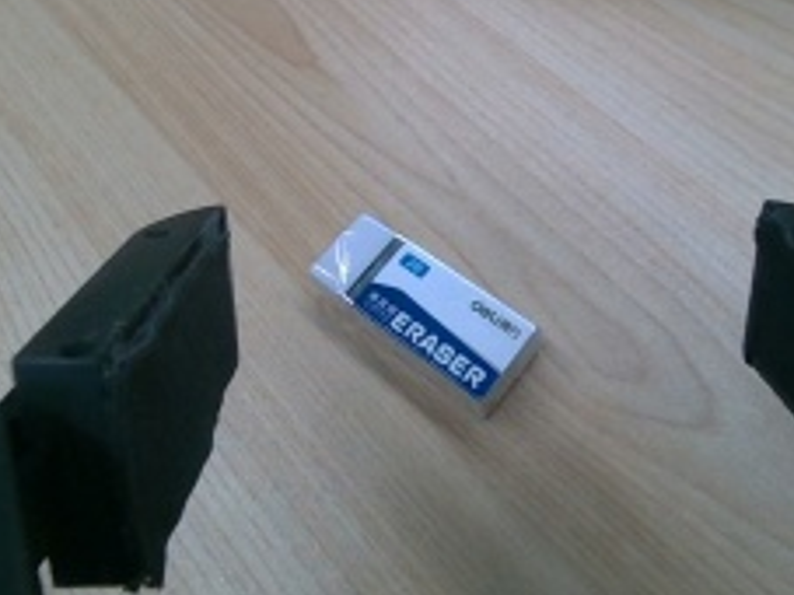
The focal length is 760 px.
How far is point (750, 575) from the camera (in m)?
0.121
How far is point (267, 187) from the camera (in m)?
0.170
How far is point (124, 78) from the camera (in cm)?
19.2
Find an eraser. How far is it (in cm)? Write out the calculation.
Pixel: (470, 341)
Edge pixels: (334, 242), (516, 373)
Size in the image = sqrt((516 - 334)^2 + (373 - 242)^2) = 224 px
True size ≈ 4.2 cm
Distance = focal length * true size / size in the image = 760 * 4.2 / 224 = 14.2 cm
